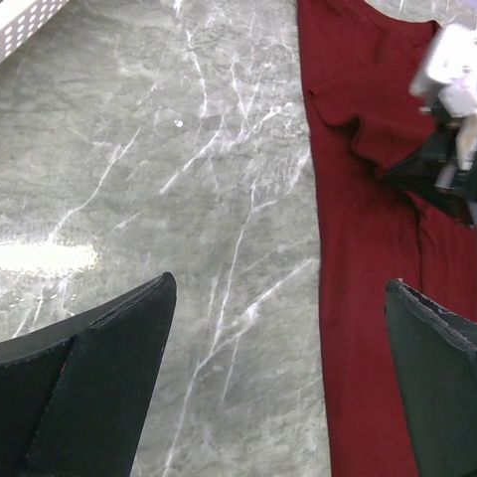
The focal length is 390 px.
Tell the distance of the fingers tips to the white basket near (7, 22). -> Approximately 22.1 cm.
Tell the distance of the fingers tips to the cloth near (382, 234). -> Approximately 29.9 cm.
